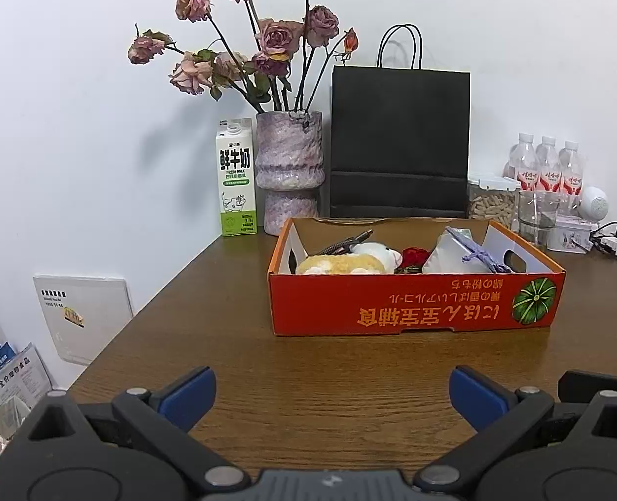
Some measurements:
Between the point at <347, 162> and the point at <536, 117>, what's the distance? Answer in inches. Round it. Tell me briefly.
Straight line: 18 in.
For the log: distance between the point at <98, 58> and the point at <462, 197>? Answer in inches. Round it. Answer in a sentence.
I'd say 37 in.
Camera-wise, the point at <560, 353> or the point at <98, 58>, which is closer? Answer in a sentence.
The nearer one is the point at <560, 353>.
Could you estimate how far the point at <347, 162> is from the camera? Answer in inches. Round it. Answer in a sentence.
That's 26 in.
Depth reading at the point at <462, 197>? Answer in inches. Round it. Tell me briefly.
Roughly 25 in from the viewpoint.
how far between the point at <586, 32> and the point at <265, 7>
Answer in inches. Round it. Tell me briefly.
About 29 in, straight-line.
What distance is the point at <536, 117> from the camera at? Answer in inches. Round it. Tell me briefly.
Estimated at 26 in.
